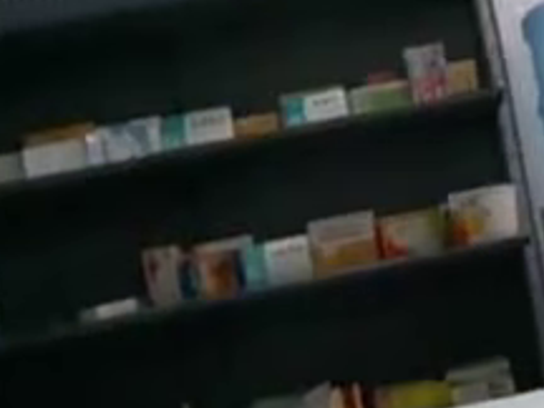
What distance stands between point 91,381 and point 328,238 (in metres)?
0.64

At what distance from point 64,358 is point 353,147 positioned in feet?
2.67

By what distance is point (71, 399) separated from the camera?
2018mm

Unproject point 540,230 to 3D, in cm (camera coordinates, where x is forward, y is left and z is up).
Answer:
(177.5, -59.5, -5.9)

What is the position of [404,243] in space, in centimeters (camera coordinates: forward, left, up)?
(182.5, -29.6, -8.6)

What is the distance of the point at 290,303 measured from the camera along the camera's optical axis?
6.352 ft

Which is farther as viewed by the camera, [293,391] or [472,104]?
[293,391]

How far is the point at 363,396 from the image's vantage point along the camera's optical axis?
1.89 meters

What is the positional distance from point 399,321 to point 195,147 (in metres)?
0.60

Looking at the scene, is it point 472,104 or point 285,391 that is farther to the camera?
point 285,391

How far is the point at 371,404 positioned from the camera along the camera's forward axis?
187.9cm

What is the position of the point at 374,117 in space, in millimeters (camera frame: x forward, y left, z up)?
(1715, -215, 179)

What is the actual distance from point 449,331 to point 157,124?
0.79m

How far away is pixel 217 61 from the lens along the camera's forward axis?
6.457 feet

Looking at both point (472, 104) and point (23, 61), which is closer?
point (472, 104)

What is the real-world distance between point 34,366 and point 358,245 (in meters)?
0.79

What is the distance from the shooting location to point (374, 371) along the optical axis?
1.91m

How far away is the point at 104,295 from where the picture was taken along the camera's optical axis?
6.669ft

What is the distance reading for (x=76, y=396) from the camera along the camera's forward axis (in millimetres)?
2016

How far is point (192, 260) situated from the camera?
1.94 metres

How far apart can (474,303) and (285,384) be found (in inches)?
18.59
